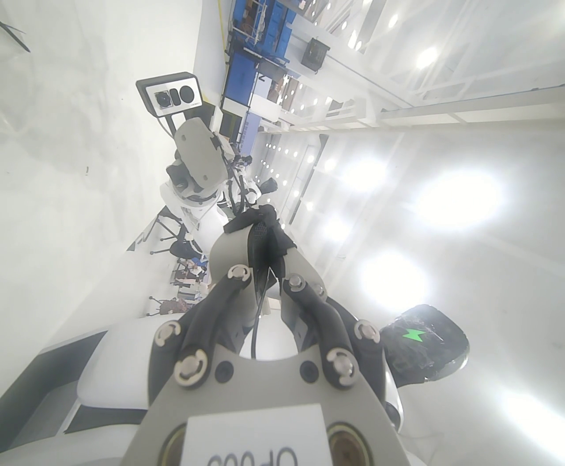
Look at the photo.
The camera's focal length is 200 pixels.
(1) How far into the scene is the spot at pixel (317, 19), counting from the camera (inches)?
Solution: The spot at pixel (317, 19) lies at roughly 173.7 inches from the camera.
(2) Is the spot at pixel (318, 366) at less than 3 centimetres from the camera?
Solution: No
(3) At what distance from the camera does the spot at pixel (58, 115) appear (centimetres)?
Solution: Looking through the camera, the spot at pixel (58, 115) is about 19.7 centimetres away.
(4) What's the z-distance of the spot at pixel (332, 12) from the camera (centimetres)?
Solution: From where the picture was taken, the spot at pixel (332, 12) is about 432.2 centimetres away.
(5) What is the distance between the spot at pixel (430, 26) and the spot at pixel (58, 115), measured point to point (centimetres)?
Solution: distance from the spot at pixel (430, 26) to the spot at pixel (58, 115) is roughly 570.5 centimetres
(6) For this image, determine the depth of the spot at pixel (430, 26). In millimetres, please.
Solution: The spot at pixel (430, 26) sits 3496 millimetres from the camera.
